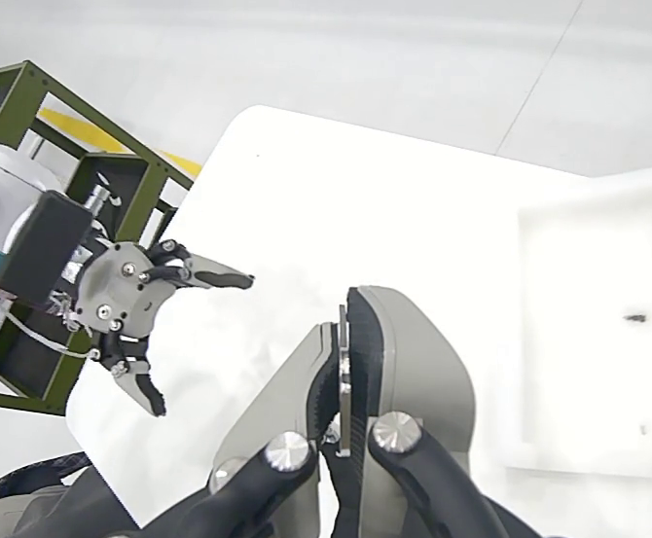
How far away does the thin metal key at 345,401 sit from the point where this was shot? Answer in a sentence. Seen from the camera, the thin metal key at 345,401 lies at a depth of 4.4 inches.
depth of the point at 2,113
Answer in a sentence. In camera coordinates, the point at 2,113 has a depth of 35.6 inches.
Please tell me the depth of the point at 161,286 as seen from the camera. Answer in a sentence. The distance between the camera and the point at 161,286 comes out to 15.2 inches.
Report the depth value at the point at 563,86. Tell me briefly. The scene depth at the point at 563,86 is 47.7 inches.
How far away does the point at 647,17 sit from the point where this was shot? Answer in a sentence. In camera coordinates, the point at 647,17 has a depth of 46.1 inches.
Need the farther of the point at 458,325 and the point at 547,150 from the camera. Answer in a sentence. When the point at 458,325 and the point at 547,150 are compared by camera distance, the farther is the point at 547,150.
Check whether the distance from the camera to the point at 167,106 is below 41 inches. no
